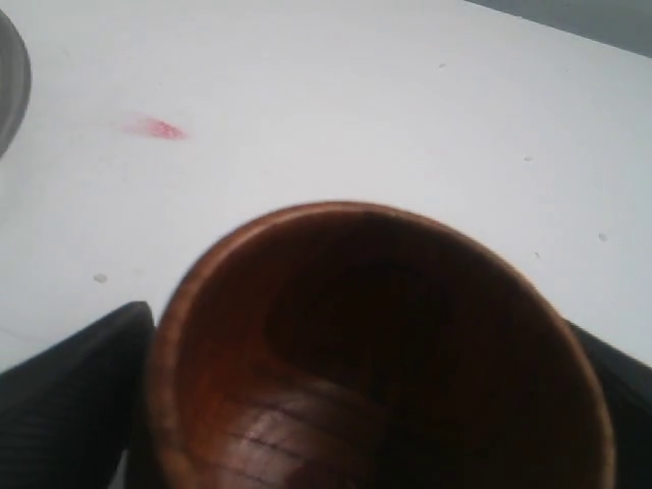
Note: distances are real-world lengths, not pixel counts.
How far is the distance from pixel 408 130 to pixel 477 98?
7.5 cm

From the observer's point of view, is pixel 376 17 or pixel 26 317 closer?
pixel 26 317

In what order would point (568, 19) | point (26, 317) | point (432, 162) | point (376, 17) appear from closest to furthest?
point (26, 317) → point (432, 162) → point (376, 17) → point (568, 19)

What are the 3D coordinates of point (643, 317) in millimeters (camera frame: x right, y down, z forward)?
(132, 39, 211)

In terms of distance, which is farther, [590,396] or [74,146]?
[74,146]

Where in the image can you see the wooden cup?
(377, 337)

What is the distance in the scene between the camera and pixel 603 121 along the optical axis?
0.338m

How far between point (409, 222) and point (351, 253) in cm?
1.4

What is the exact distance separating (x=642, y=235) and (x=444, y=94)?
0.441 ft

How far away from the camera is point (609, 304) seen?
0.211 m

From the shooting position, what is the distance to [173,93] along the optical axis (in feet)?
0.805

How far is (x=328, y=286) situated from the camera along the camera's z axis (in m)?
0.109

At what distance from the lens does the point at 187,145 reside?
0.220 meters

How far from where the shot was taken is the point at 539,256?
0.223m

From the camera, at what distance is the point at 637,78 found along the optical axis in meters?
0.410

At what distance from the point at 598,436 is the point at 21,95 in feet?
0.622

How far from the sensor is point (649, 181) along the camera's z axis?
0.294 meters

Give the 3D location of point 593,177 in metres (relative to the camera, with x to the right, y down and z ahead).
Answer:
(0.150, -0.026, 0.283)
